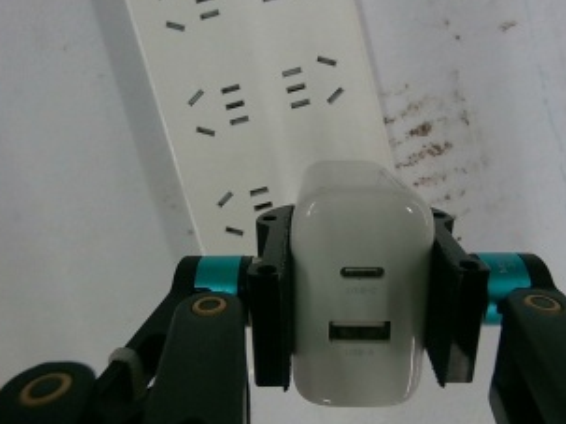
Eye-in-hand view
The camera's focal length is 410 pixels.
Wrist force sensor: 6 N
(1) How far back from the lens is the white power strip seen at (251, 94)? Report lengths in millimeters. No need to be exact. Answer in JSON.
Solution: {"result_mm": 162}
(2) Check: the white USB charger seen at (361, 292) nearer than 50 mm to camera? Answer in JSON.
Solution: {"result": false}
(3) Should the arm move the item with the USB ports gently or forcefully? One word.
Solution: Gently
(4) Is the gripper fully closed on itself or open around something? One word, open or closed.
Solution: Open
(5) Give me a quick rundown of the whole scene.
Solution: A black gripper with teal accents is holding a white USB charger with two ports facing the camera. Behind it, a white power strip with groups of dark slots lies on a pale surface. There are some brownish marks on the surface to the right of the strip.
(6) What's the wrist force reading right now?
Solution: 6 N
